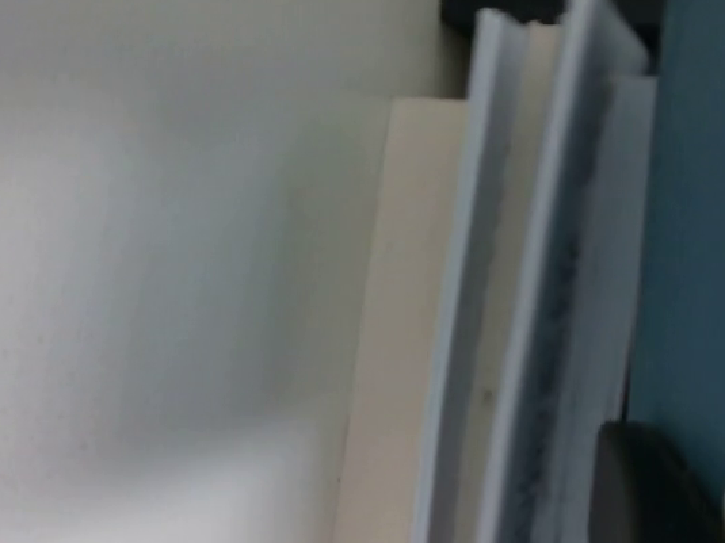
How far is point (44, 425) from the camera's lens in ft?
0.483

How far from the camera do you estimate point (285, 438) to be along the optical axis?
215 mm

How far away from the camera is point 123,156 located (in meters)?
0.154

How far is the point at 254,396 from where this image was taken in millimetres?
201

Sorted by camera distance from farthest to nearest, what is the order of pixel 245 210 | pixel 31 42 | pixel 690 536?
1. pixel 245 210
2. pixel 31 42
3. pixel 690 536

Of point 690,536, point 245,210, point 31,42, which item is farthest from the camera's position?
point 245,210

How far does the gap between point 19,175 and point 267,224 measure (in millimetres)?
70

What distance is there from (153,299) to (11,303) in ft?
0.107

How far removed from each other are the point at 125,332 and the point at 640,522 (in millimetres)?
109

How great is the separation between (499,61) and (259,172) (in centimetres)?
6.5

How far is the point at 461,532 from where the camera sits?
22.2 cm

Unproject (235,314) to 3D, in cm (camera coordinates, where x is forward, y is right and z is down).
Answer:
(19.0, -2.9, 1.0)

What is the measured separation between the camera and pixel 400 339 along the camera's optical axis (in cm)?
23.8

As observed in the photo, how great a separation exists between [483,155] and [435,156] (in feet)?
0.111

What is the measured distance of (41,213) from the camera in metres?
0.140

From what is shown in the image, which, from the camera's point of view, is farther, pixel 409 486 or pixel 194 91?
pixel 409 486

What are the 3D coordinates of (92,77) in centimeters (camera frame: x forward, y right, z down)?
(14.5, -4.7, -3.4)

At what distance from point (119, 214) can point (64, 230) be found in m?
0.013

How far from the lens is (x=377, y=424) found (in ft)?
0.790

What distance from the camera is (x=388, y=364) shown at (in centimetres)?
24.0

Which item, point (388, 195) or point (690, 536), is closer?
point (690, 536)

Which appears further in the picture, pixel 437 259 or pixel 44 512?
pixel 437 259

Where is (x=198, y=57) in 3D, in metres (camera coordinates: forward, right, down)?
(0.168, -0.033, -0.044)
